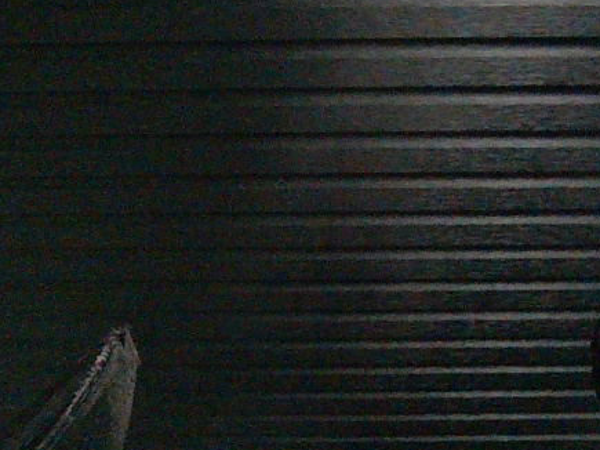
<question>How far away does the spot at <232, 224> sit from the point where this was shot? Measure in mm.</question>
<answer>301 mm.</answer>
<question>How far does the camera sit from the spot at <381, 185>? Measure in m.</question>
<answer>0.288 m.</answer>
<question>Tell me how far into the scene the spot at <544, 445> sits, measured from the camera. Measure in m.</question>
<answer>0.382 m.</answer>
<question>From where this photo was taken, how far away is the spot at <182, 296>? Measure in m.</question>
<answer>0.324 m.</answer>
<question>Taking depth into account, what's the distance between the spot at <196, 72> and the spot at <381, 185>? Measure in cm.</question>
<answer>10.7 cm.</answer>
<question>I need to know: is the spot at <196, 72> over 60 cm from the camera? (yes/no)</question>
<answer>No.</answer>
